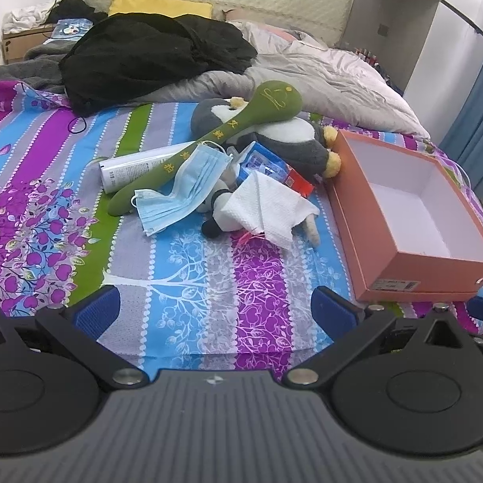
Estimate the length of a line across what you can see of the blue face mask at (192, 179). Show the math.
Real span: about 16.8 cm
Edge pixels: (140, 218), (227, 155)
Span in the image = sqrt((227 - 140)^2 + (218 - 155)^2) = 107 px
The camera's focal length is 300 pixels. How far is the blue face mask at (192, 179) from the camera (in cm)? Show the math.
Depth = focal length * real span / span in the image = 300 * 16.8 / 107 = 47.1 cm
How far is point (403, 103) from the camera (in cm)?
108.6
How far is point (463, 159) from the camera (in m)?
1.788
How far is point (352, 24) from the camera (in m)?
1.662
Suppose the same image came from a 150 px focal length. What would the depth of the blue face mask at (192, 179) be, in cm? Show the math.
Depth = focal length * real span / span in the image = 150 * 16.8 / 107 = 23.6 cm
